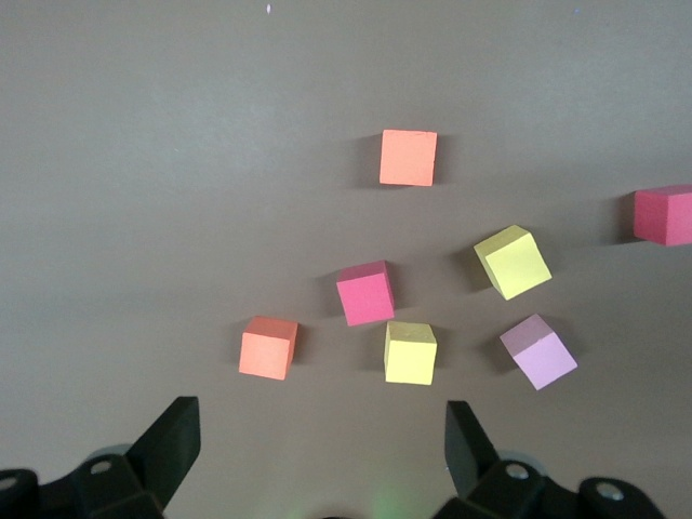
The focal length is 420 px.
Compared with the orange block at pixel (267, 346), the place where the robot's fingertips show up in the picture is lower.
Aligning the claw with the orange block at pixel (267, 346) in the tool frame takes 9.7 centimeters to the left and 7.9 centimeters down.
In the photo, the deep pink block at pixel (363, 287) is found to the right of the gripper.
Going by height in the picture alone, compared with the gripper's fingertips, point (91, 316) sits higher.
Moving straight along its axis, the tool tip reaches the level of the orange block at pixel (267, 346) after 37.7 centimeters.
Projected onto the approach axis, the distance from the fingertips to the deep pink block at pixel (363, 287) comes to 35.3 centimeters.
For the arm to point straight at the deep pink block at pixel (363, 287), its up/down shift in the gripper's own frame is 0.3 centimeters up.
